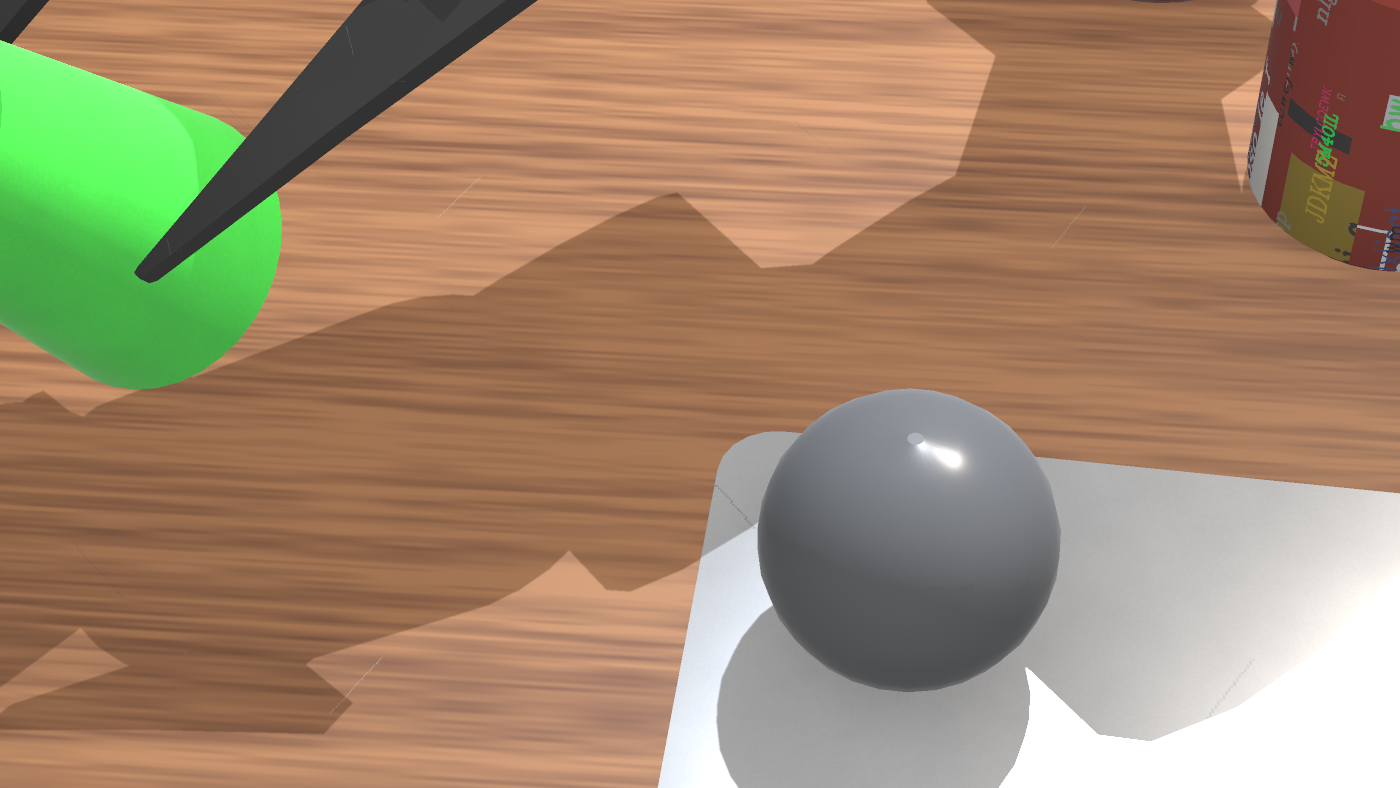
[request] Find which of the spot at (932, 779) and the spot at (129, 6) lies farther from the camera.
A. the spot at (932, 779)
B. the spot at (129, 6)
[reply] B. the spot at (129, 6)
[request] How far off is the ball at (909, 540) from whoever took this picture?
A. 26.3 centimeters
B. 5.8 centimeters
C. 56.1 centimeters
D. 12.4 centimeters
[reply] C. 56.1 centimeters
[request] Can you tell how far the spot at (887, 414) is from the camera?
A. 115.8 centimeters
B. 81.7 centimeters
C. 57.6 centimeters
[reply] C. 57.6 centimeters
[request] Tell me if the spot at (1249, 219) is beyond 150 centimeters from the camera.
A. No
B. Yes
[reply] A. No
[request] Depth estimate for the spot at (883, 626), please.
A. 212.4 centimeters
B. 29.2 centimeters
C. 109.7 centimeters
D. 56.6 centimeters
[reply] D. 56.6 centimeters
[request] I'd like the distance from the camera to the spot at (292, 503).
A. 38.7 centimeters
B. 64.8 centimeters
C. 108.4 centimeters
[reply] B. 64.8 centimeters
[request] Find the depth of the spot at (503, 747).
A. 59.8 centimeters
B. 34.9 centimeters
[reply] A. 59.8 centimeters
